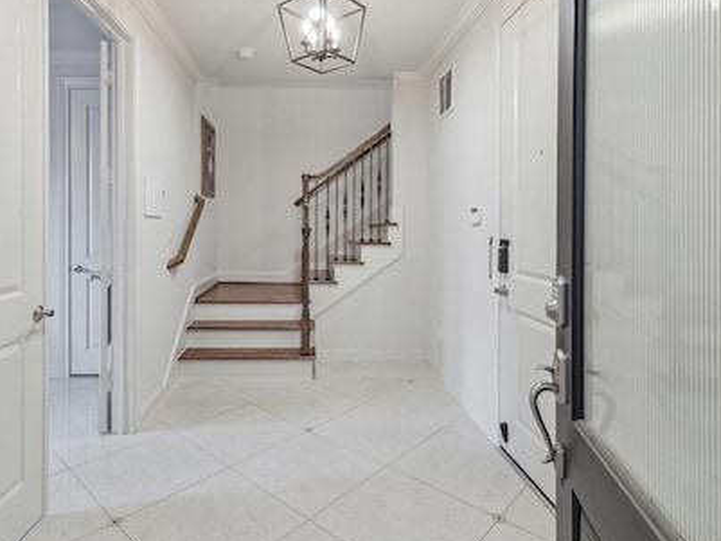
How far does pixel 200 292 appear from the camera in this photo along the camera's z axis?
403cm

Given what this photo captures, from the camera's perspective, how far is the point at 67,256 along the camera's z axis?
129 inches

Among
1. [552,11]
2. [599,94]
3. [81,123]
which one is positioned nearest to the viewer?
[599,94]

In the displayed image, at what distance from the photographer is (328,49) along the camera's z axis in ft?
6.82

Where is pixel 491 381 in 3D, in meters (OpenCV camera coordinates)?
(0.72, 0.61, 2.75)

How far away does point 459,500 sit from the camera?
2.14m

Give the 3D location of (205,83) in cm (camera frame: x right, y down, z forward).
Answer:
(-151, -182, 415)

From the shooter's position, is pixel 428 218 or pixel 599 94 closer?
pixel 599 94

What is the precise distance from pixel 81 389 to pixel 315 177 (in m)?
2.50

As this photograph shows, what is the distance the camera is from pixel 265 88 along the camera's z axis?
4.49m

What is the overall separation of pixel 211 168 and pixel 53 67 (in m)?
1.58

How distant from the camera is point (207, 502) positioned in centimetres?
202

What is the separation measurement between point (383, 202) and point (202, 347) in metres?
2.22

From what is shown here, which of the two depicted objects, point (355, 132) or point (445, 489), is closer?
point (445, 489)

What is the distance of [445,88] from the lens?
11.3ft

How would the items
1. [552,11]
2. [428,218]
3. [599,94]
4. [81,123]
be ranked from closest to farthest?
[599,94] → [552,11] → [81,123] → [428,218]

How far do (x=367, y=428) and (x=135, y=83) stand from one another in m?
2.39

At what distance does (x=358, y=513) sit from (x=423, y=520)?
0.86ft

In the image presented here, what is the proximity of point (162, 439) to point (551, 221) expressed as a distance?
2279 mm

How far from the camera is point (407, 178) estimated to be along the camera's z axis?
4015 millimetres

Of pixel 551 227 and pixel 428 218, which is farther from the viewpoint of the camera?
pixel 428 218

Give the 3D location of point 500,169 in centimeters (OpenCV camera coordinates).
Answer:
(74, -56, 254)

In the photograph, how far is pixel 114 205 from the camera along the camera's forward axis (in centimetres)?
244
